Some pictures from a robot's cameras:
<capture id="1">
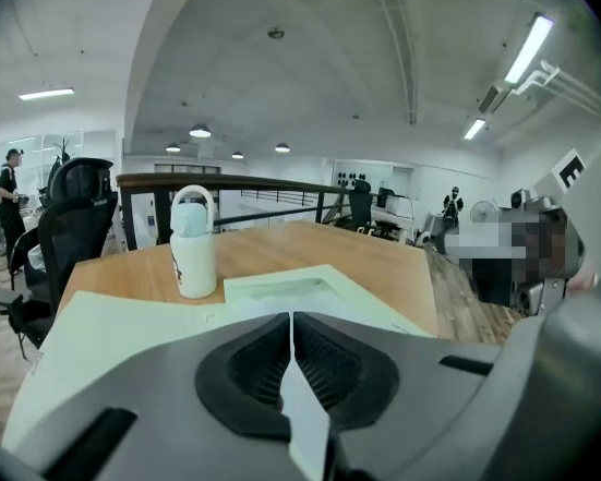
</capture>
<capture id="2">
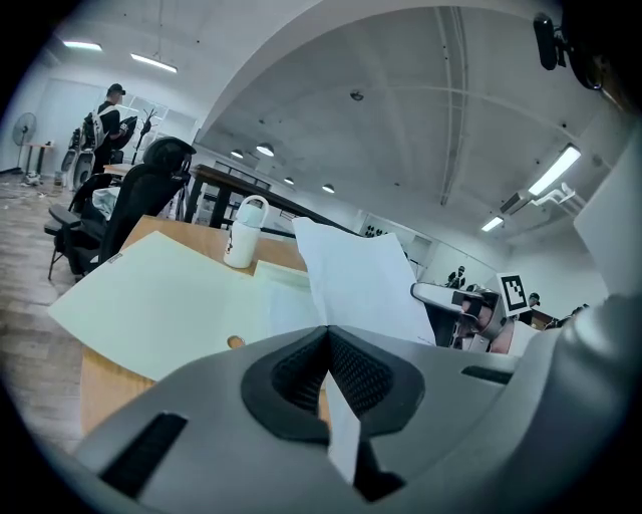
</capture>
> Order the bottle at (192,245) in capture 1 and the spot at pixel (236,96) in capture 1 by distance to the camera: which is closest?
The bottle at (192,245) in capture 1
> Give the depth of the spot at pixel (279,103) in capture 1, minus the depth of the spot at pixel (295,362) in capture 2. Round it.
347cm
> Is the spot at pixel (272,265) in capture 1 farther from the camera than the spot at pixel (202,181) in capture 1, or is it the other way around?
The spot at pixel (202,181) in capture 1
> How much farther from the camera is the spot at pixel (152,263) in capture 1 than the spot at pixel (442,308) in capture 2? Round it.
20cm
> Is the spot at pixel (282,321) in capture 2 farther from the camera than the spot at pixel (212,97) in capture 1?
No
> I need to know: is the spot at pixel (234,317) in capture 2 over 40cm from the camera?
No
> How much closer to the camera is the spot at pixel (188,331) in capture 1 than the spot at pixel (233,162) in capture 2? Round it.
457cm
